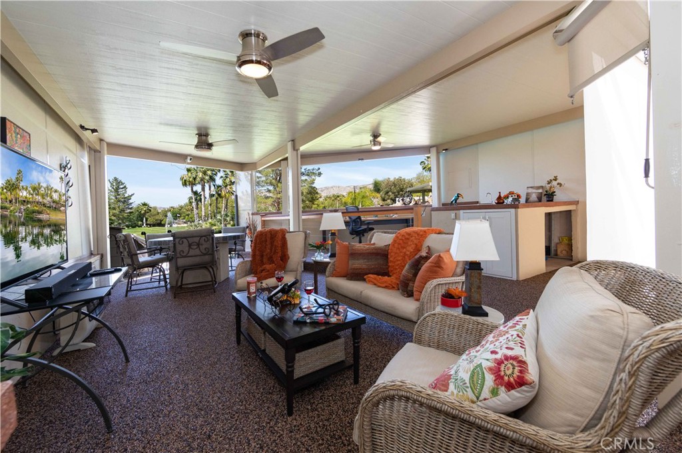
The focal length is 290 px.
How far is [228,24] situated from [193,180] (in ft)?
31.8

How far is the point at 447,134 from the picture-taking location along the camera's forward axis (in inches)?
264

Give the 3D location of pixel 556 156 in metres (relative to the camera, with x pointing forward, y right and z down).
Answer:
(5.75, 4.31, -1.39)

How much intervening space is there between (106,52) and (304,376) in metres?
3.50

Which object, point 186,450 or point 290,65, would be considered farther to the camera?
point 290,65

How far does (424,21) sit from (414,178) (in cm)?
855

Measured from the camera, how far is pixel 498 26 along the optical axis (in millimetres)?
2543

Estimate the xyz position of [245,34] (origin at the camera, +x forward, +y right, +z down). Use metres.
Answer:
(2.58, -0.86, -1.72)

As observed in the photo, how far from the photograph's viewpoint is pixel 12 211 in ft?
6.14

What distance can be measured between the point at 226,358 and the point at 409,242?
6.08ft

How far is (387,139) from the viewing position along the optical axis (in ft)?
22.8

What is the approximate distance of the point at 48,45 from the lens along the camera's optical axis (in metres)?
2.65

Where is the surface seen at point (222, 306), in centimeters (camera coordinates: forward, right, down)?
(357, -148, 99)

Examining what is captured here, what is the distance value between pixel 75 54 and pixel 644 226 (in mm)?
5755

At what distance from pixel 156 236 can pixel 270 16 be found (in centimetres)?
519

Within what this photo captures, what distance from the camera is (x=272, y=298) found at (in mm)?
2131

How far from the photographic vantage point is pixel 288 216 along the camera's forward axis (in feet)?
23.4

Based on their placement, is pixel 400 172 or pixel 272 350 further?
pixel 400 172

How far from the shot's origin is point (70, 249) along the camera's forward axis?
4.07 metres

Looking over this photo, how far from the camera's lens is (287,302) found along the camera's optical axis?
7.15 ft

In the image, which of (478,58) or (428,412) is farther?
(478,58)

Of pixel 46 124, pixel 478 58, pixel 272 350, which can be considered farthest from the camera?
pixel 46 124

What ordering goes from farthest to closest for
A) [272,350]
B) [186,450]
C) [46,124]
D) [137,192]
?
[137,192], [46,124], [272,350], [186,450]
